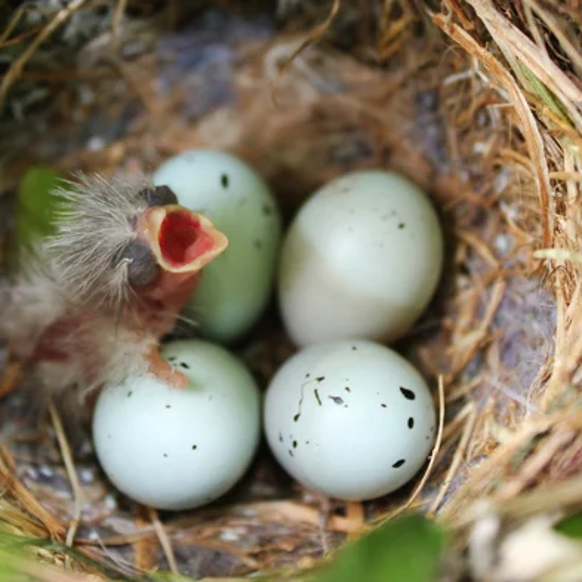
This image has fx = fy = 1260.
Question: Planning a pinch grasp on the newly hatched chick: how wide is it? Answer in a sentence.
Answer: The physical width of the newly hatched chick comes out to 1.7 cm.

